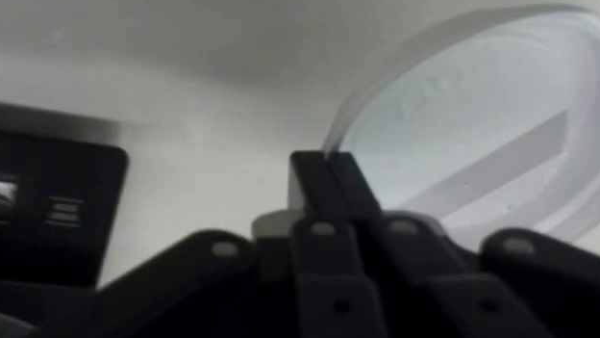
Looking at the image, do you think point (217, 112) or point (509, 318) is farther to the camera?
point (217, 112)

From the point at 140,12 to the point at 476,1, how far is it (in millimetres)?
106

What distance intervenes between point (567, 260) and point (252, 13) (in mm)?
123

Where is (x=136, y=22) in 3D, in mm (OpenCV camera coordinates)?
(-49, -44, 206)

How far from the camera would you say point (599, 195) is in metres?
0.226

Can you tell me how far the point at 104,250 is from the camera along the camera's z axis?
23.6 centimetres

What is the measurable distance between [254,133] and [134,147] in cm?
4.1

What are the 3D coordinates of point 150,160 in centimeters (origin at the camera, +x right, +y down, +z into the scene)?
(-5.2, -0.3, 24.0)

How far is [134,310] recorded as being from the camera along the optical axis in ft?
0.338

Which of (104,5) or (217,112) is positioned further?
(217,112)

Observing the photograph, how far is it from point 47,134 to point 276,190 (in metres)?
0.085

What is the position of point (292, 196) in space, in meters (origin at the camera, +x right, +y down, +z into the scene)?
(-0.002, 0.006, 0.161)

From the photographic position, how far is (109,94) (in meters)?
0.220

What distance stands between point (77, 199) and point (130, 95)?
3.8 centimetres

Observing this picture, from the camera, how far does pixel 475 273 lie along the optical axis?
12.2 centimetres

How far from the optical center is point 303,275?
0.362 ft

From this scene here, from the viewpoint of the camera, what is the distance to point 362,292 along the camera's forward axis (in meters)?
0.105

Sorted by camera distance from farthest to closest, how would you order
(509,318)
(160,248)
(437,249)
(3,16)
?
1. (160,248)
2. (3,16)
3. (437,249)
4. (509,318)

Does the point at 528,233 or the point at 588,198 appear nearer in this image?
the point at 528,233

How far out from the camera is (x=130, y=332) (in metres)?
0.098

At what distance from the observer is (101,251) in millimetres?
236

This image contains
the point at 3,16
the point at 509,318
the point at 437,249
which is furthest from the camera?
the point at 3,16

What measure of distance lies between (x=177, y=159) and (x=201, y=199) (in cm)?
2.1
